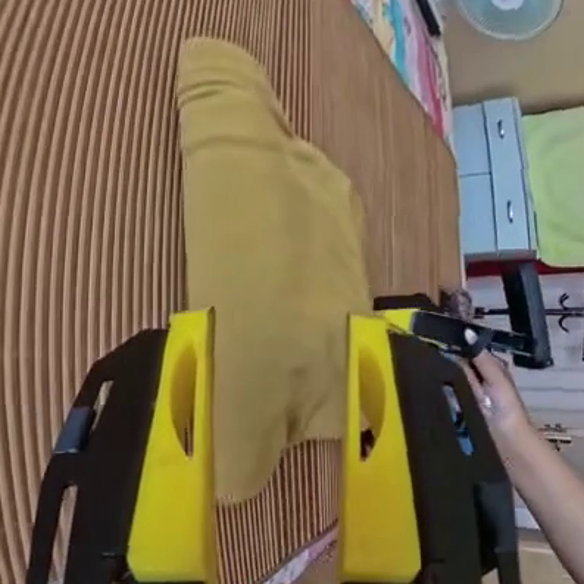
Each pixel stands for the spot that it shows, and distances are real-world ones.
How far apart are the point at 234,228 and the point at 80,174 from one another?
136mm

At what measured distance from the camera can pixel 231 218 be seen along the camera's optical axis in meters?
0.33

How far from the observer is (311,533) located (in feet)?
1.41

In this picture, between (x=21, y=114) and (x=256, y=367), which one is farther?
(x=256, y=367)

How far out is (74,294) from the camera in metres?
0.22

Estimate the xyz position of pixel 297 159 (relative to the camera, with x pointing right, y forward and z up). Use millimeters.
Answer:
(6, 427, 140)

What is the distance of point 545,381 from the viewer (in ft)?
6.90

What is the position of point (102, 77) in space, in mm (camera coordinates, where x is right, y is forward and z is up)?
(-123, 237, 142)

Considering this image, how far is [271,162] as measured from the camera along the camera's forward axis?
1.237ft

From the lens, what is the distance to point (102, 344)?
0.23 m

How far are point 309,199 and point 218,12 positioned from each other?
0.21m

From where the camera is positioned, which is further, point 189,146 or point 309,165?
point 309,165

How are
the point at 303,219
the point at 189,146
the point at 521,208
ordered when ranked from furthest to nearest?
1. the point at 521,208
2. the point at 303,219
3. the point at 189,146

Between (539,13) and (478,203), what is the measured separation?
3.583 ft

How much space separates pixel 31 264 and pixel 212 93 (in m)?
0.21

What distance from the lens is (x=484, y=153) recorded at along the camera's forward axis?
203.1 cm

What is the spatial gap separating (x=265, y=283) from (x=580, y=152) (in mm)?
2388

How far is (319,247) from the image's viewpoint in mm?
442

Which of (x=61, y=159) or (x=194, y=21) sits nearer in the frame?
(x=61, y=159)

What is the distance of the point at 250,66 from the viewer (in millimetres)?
372

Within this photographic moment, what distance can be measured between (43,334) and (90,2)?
22.0cm

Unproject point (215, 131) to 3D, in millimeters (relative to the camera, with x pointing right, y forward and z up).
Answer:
(-61, 321, 130)

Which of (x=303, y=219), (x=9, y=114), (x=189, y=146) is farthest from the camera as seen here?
(x=303, y=219)
